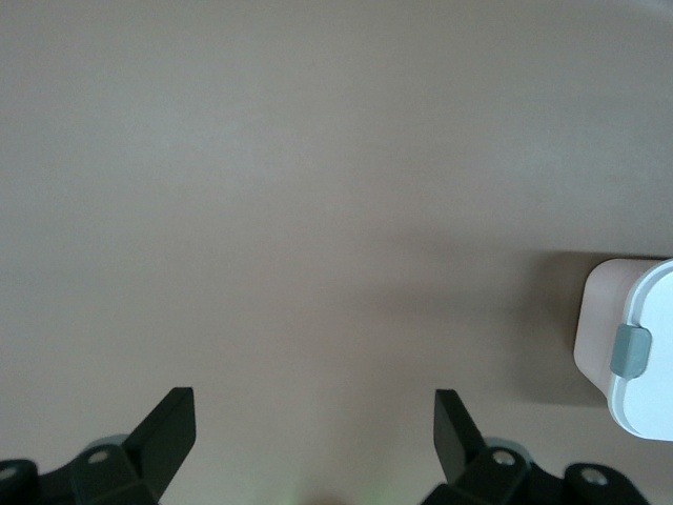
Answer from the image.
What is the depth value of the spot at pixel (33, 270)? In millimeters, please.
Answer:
644
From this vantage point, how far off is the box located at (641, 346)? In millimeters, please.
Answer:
488
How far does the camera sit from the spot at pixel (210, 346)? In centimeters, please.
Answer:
66.5
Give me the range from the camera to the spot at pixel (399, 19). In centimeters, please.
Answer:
57.8
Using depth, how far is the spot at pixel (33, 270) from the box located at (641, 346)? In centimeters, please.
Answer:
87.3
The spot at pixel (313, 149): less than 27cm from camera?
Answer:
nope
